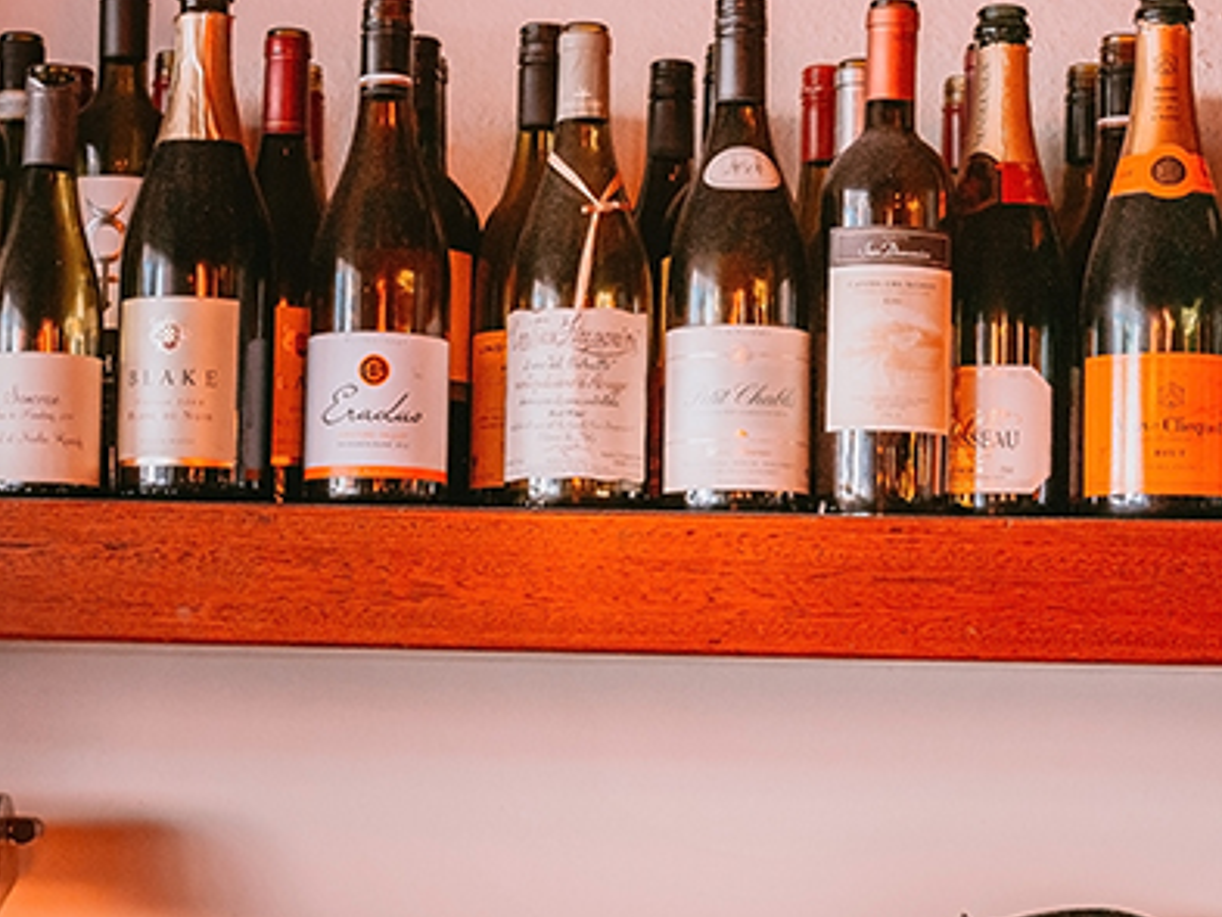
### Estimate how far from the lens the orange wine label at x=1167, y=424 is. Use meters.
1.635 meters.

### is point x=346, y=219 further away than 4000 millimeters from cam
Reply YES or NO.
NO.

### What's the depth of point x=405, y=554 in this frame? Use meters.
1.617 meters.

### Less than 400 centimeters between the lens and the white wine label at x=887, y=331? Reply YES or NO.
YES.

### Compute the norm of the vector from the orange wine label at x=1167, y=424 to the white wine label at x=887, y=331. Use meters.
0.168 meters.

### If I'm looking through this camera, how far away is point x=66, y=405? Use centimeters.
166.4 centimeters.

